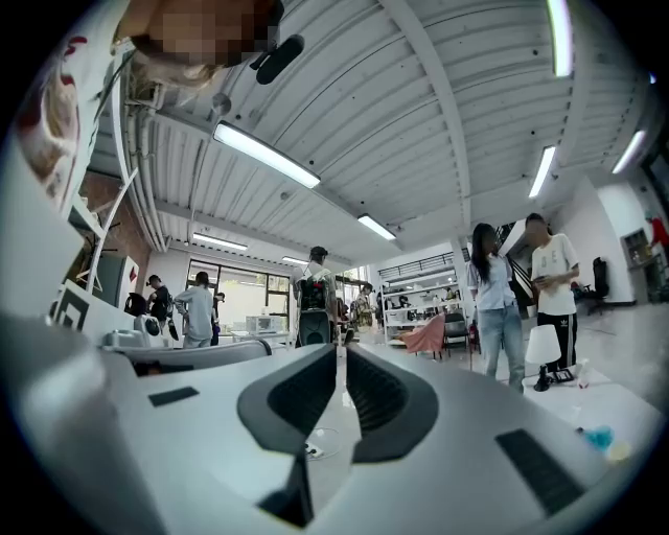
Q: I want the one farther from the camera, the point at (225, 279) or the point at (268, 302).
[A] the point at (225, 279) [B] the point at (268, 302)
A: B
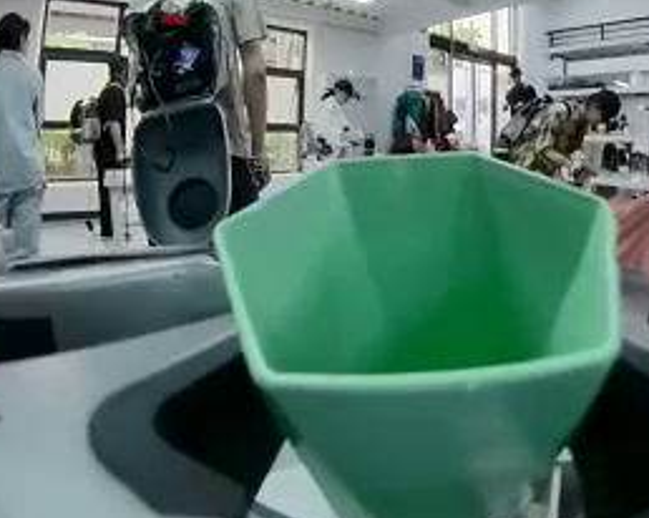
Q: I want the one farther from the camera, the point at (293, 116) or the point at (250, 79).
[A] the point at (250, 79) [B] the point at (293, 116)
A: B
